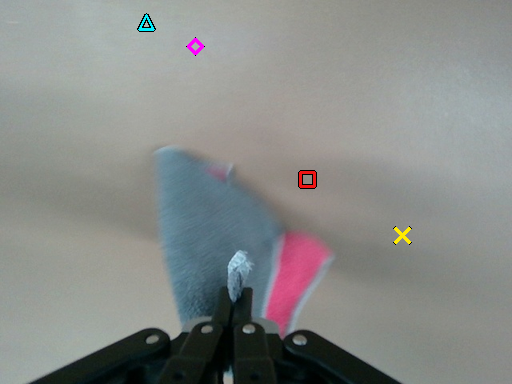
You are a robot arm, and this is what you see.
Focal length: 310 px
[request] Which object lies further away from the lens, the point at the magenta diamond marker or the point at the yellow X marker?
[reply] point at the yellow X marker
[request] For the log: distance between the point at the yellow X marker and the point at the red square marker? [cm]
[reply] 12.8
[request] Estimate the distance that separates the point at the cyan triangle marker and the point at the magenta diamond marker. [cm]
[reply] 5.0
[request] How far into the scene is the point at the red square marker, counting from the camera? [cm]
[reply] 33.1
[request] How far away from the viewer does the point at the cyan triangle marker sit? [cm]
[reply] 28.9
